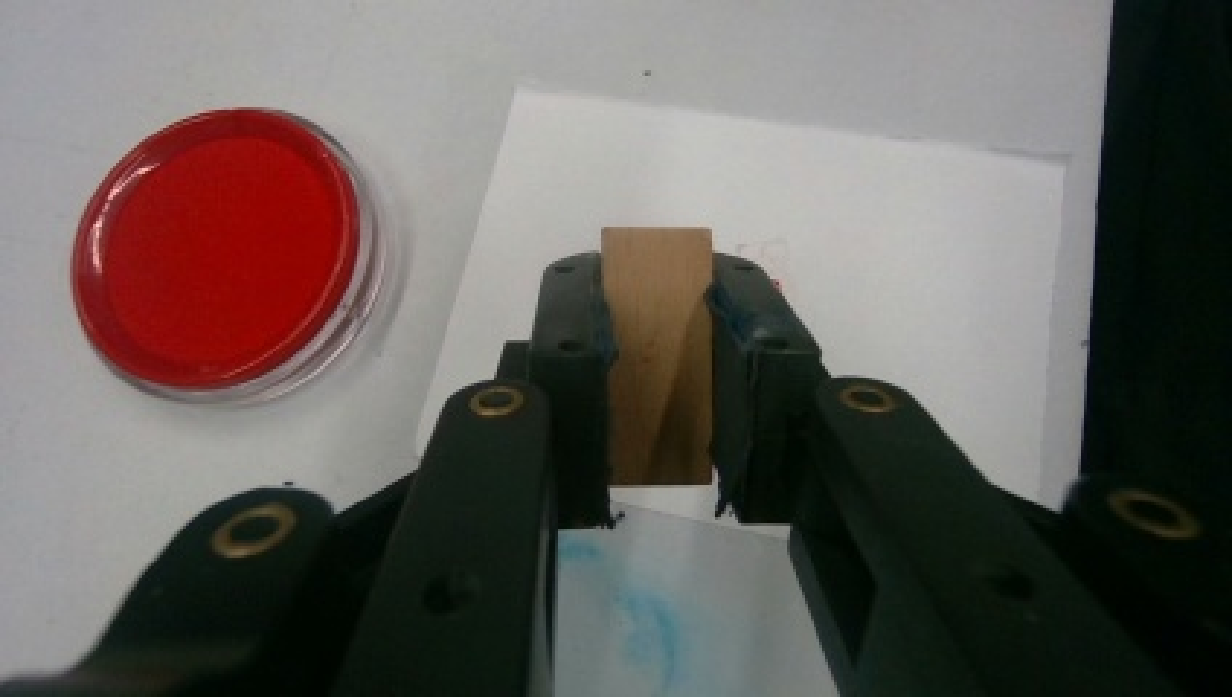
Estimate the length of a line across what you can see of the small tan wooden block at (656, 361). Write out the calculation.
True size ≈ 4.0 cm
Edge pixels: (656, 227), (656, 483)
Size in pixels = 483 − 227 = 256 px
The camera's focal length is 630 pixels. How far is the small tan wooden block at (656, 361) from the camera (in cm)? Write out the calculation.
Depth = focal length × true size ÷ size in pixels = 630 × 4.0 ÷ 256 = 9.8 cm
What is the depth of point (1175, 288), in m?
0.151
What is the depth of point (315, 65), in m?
0.186
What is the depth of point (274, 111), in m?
0.167
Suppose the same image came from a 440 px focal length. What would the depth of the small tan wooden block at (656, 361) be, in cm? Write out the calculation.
Depth = focal length × true size ÷ size in pixels = 440 × 4.0 ÷ 256 = 6.9 cm
